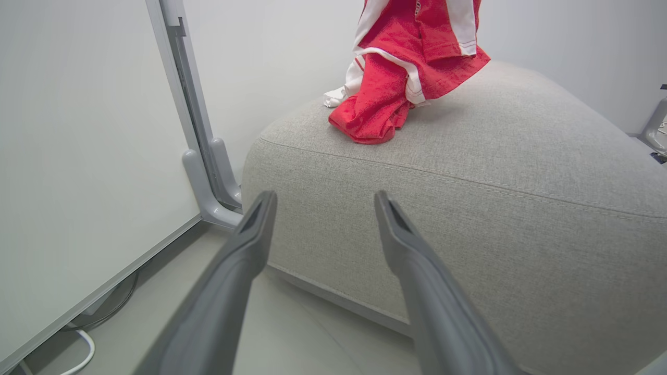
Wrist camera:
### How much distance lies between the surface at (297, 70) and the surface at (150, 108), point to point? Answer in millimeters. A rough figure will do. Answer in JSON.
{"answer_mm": 520}

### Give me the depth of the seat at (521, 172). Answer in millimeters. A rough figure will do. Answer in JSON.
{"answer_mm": 248}

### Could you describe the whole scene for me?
A crumpled red and white piece of fabric rests on a rounded grey upholstered seat in front of a pale wall. Two grey gripper fingers reach in from the bottom of the view. On the left there is a white panel with a grey frame, and cables lie on the floor near it.

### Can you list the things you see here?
I can see a red and white cloth, a grey upholstered seat, two grey gripper fingers, a white panel with a grey metal frame, and some cables on the floor.

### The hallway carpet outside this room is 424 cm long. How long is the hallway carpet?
424 cm

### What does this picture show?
It shows a gripper's view of a red and white cloth lying on a grey fabric-covered seat.

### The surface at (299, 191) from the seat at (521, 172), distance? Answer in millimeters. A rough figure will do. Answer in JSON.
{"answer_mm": 247}

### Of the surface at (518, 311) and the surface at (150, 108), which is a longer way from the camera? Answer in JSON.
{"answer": "surface at (150, 108)"}

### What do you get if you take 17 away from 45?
28

